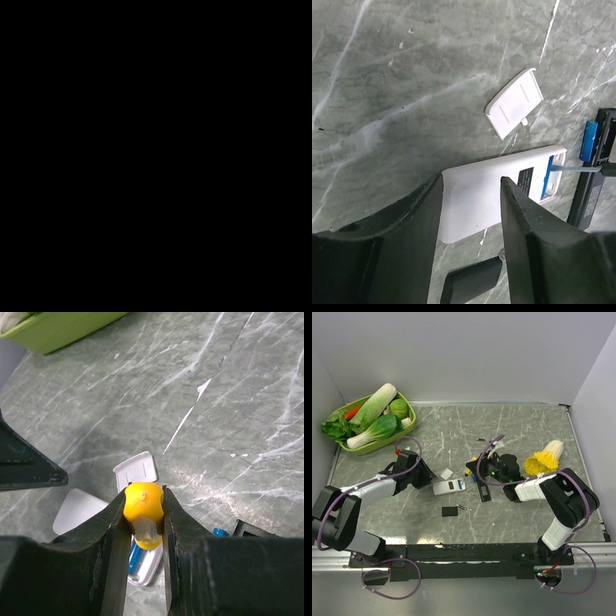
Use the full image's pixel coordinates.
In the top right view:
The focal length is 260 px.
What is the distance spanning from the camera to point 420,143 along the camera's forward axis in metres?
0.165

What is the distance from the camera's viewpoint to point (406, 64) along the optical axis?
0.143 m

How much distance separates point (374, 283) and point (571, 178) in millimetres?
261

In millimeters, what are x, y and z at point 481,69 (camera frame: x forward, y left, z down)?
(168, -11, -54)

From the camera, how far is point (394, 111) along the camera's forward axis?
14.9 centimetres

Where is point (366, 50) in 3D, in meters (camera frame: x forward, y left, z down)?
(0.130, 0.048, -0.050)

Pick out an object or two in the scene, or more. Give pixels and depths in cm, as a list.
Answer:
- white remote (483, 203): 19.0 cm
- blue battery (547, 174): 22.7 cm
- white cover plate (514, 102): 19.1 cm
- black remote (588, 198): 28.9 cm
- black cover plate (472, 282): 23.7 cm

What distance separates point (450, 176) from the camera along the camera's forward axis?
6.70 inches

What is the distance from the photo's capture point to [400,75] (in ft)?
0.471

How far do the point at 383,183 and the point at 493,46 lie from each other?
11.0 centimetres

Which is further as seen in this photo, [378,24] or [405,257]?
[378,24]

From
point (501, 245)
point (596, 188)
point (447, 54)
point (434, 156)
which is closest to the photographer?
point (447, 54)

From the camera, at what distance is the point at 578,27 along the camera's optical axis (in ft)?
0.662

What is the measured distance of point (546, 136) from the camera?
0.758 feet

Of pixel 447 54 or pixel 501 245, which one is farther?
pixel 501 245

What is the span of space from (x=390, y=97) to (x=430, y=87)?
0.024 metres

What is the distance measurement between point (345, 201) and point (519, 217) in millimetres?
110

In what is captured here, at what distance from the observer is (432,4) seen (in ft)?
0.454
